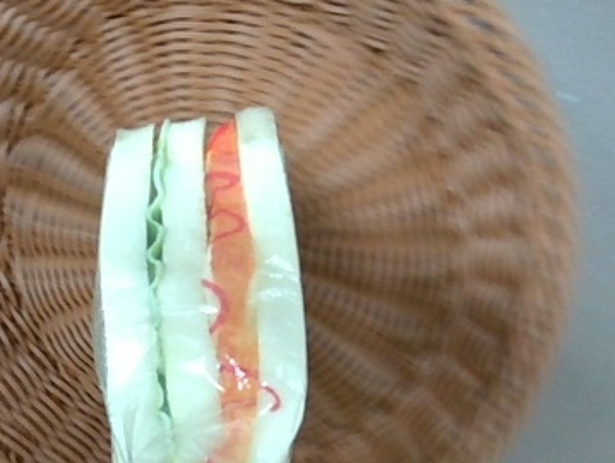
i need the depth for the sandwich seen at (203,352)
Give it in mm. Around 140 mm.
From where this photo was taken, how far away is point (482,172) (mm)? 273 mm, roughly.
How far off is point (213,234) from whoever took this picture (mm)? Around 154 mm.
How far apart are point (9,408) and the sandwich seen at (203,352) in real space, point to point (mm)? About 217 mm apart.
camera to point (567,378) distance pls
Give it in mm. Somewhere near 313 mm.
